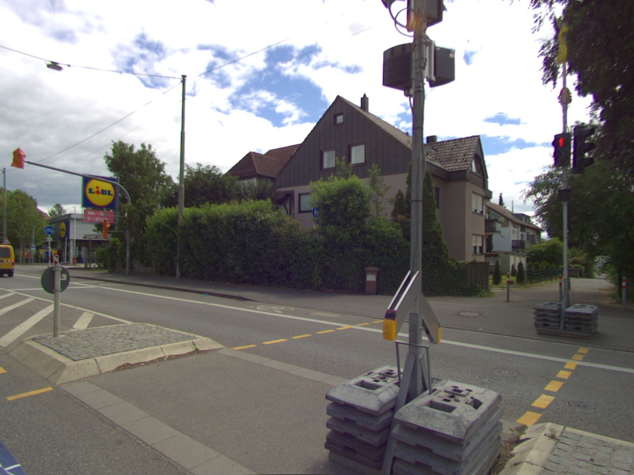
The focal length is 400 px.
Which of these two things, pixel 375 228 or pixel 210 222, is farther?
pixel 210 222

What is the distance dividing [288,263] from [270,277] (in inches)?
61.6

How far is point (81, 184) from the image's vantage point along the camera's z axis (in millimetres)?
29349

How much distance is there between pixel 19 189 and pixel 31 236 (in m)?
9.09

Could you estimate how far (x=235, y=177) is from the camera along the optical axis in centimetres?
2605

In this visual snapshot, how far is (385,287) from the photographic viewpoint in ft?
46.6

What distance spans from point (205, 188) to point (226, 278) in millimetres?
8500

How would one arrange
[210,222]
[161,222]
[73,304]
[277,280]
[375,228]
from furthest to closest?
[161,222]
[210,222]
[277,280]
[375,228]
[73,304]

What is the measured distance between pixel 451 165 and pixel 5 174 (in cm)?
4519

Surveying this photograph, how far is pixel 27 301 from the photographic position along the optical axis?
10.4 meters

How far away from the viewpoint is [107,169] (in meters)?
32.7

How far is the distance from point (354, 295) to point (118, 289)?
927 cm

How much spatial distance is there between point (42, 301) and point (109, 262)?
15677 mm

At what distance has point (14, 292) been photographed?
12626 millimetres

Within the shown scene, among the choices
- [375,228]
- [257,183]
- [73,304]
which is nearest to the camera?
[73,304]

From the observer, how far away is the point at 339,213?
1441cm

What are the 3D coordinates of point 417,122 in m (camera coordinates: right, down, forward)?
(0.70, -0.78, 2.80)

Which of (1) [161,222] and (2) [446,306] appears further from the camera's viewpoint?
(1) [161,222]

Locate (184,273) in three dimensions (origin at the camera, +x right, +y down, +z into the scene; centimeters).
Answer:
(-669, 176, 1964)

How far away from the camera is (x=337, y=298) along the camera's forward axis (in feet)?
40.5

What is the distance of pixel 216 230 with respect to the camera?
17.1 meters

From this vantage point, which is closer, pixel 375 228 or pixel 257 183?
pixel 375 228

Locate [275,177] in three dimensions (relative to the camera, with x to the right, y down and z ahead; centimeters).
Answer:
(-313, -437, 2953)
